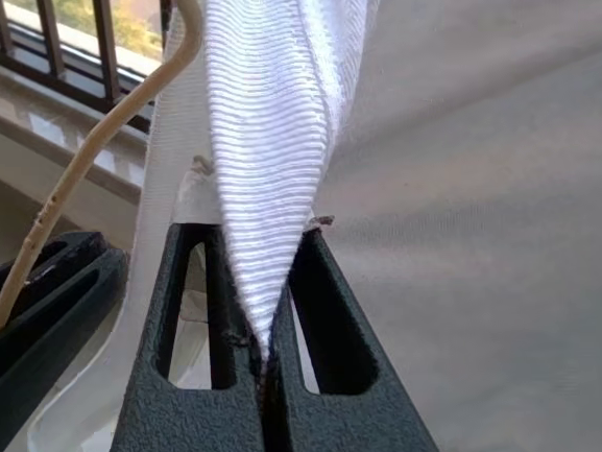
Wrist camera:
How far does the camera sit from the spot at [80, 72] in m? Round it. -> 1.18 m
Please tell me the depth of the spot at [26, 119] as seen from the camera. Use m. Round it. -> 1.14 m
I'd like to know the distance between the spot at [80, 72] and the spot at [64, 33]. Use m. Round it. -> 0.09 m
